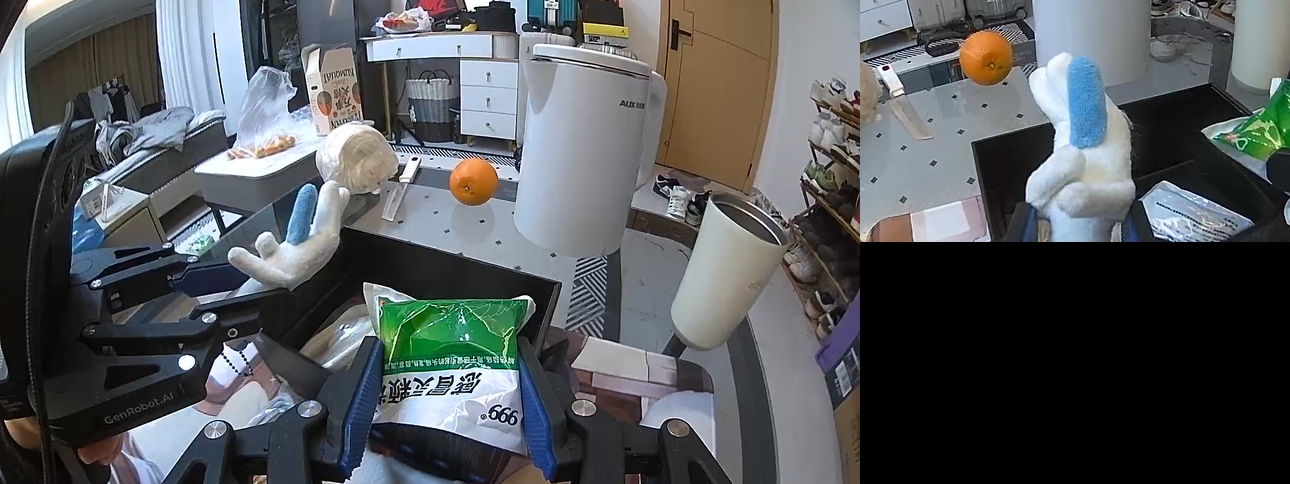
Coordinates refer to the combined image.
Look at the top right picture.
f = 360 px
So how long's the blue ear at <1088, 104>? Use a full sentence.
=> The length of the blue ear at <1088, 104> is about 3.2 cm.
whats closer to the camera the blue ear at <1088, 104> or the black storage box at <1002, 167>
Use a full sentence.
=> Between the blue ear at <1088, 104> and the black storage box at <1002, 167>, the one closer to the camera is the blue ear.
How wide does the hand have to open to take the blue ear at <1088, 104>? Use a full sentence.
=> The blue ear at <1088, 104> is roughly 1.2 cm across.
